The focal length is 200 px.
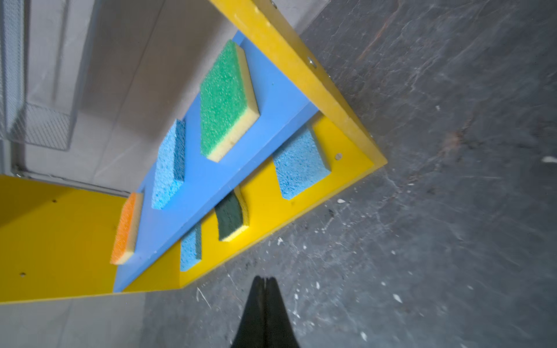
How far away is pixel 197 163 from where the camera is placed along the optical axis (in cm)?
24.8

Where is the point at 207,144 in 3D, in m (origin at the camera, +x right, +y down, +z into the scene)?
(-0.056, -0.027, 0.188)

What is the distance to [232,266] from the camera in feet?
1.207

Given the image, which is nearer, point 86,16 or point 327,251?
point 327,251

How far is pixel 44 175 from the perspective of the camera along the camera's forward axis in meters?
0.642

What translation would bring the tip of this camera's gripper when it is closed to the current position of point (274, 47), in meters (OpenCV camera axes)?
(0.005, -0.112, 0.007)

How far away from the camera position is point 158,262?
1.518 ft

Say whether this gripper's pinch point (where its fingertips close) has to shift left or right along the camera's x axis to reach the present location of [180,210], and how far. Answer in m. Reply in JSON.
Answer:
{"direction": "left", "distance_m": 0.107}

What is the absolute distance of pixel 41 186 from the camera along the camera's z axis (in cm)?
38.6

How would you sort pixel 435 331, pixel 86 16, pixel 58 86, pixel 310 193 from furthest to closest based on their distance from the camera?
1. pixel 58 86
2. pixel 86 16
3. pixel 310 193
4. pixel 435 331

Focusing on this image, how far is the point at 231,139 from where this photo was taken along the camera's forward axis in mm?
184

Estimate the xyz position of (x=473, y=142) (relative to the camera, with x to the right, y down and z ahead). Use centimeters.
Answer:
(18.8, -2.7, 17.7)

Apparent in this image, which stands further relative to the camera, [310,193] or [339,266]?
[310,193]

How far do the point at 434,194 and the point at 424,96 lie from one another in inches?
4.03

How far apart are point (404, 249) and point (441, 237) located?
0.032 metres

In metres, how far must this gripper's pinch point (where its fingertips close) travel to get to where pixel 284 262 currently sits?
0.208

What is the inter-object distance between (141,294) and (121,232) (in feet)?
1.613

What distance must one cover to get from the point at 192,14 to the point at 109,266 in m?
0.500

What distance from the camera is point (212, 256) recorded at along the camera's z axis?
402mm

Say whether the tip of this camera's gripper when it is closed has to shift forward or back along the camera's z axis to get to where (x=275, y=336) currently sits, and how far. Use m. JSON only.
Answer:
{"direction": "back", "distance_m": 0.035}

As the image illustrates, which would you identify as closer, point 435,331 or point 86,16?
point 435,331

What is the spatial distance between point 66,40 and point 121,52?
0.305ft

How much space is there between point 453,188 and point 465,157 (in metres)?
0.028

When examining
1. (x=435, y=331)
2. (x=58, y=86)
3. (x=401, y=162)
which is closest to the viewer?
(x=435, y=331)

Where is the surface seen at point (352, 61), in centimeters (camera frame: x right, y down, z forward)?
(13.1, -15.9, 29.3)

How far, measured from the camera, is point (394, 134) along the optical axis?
0.739 ft

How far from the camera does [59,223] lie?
0.377m
